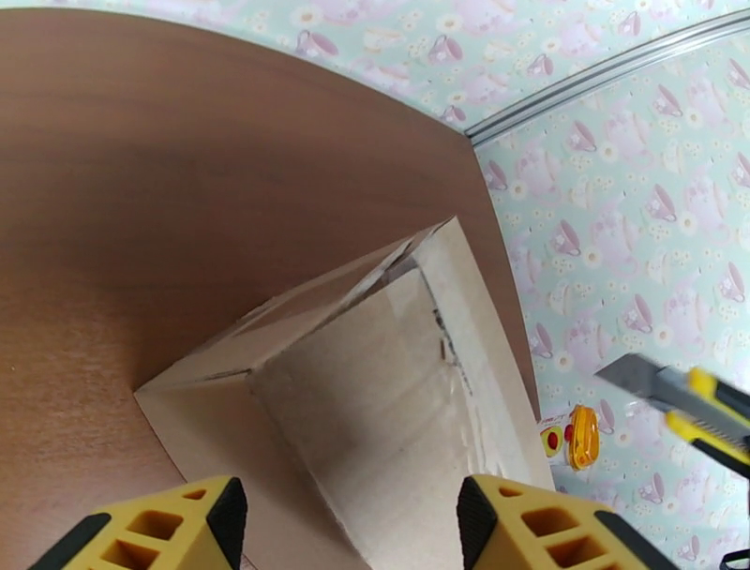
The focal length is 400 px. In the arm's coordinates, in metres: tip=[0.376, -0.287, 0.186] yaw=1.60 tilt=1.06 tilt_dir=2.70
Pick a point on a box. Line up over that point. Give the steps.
Box: at (368, 388)
Going straight down, the gripper lands at: (332, 485)
Error right in the picture ≈ 0.009 m
Error up in the picture ≈ 0.029 m
Picture right, in the arm's axes = (cos(yaw), sin(yaw)) = (cos(1.60), sin(1.60)) = (-0.029, 1.000)
Picture up, in the arm's axes = (-sin(yaw), cos(yaw)) = (-1.000, -0.029)
Move = error right × picture right + error up × picture up = 0.009 × (-0.029, 1.000) + 0.029 × (-1.000, -0.029) = (-0.029, 0.008) m
Goal = tip + move = (0.376, -0.287) + (-0.029, 0.008) = (0.347, -0.279) m
Length of the move = √((-0.029)² + 0.008²) = 0.030 m
Lined up already (within 0.02 m)? 0.030 ≥ 0.02, so no
